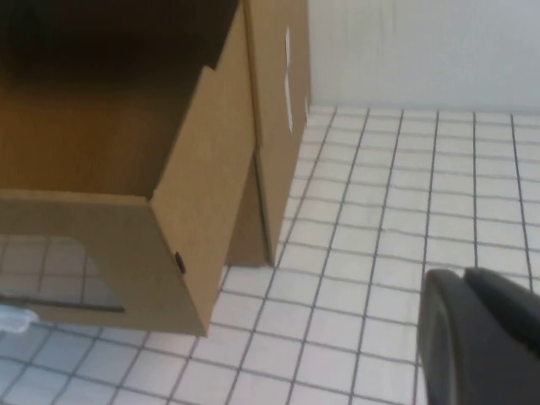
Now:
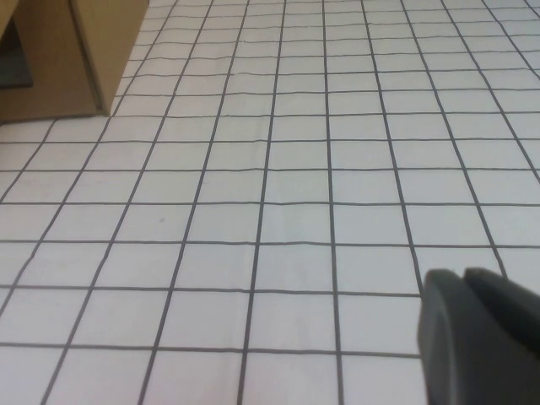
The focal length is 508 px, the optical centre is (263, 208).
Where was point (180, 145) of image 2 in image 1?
[337, 315]
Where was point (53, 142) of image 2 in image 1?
[229, 291]
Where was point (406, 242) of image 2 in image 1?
out of view
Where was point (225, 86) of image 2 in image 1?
[377, 246]
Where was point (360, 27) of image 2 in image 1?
[513, 183]
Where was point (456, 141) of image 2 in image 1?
out of view
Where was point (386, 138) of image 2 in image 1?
hidden
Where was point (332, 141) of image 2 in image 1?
hidden
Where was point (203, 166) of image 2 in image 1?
[358, 346]
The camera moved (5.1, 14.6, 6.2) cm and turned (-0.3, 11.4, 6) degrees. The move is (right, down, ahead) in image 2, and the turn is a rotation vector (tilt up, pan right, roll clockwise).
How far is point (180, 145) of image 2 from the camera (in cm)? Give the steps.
Match in image 1: (337, 315)
Lens distortion: small
With the camera's turn undone = (337, 315) rotated by (0.3, -11.4, -6) degrees = (246, 308)
Disparity in y = 308 − 145 = 163 px
Pixels from centre = 308 − 208 = 100 px
Depth = (focal length × move down − pixels from centre × move ahead) / disparity = (508 × 14.6 − 100 × 6.2) / 163 = (7416.8 − 620) / 163 = 6796.8 / 163 = 41.7 cm
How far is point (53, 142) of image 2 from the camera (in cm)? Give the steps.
Match in image 1: (229, 291)
Lens distortion: small
With the camera's turn undone = (229, 291) rotated by (0.3, -11.4, -6) degrees = (134, 300)
Disparity in y = 300 − 142 = 158 px
Pixels from centre = 300 − 208 = 92 px
Depth = (focal length × move down − pixels from centre × move ahead) / disparity = (508 × 14.6 − 92 × 6.2) / 158 = (7416.8 − 570.4) / 158 = 6846.4 / 158 = 43.3 cm
